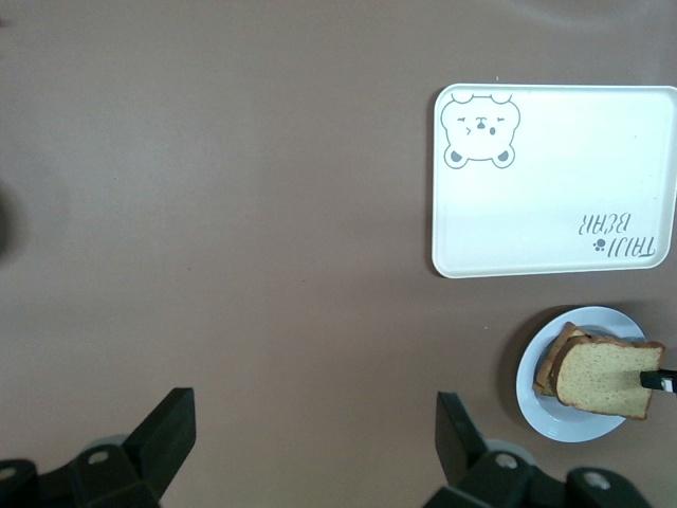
(1) How many m is the slice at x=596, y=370 from the camera along each axis? The axes are x right, y up, z backward; give signed x, y, z.
Solution: (0.356, -0.157, -0.570)
